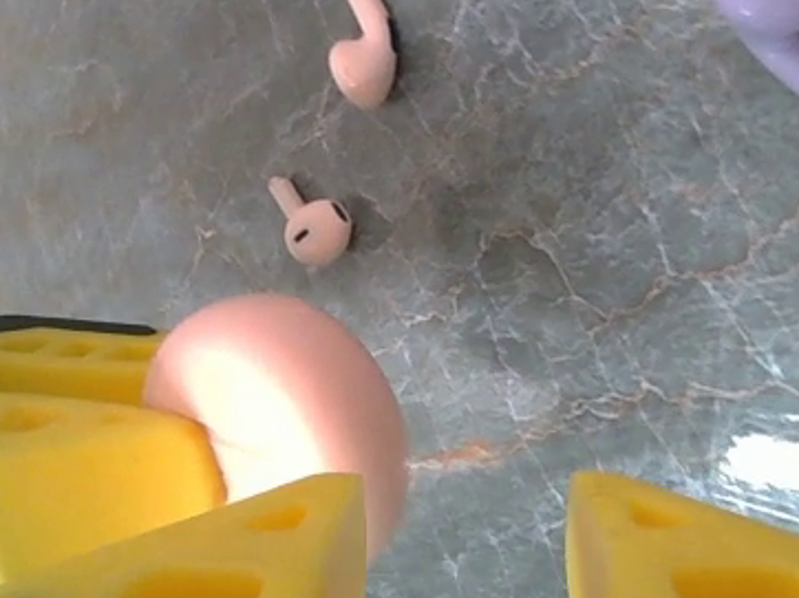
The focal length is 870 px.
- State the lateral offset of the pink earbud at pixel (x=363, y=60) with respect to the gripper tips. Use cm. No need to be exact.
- Left 2 cm
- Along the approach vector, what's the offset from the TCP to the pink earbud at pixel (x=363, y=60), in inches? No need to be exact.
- 4 in
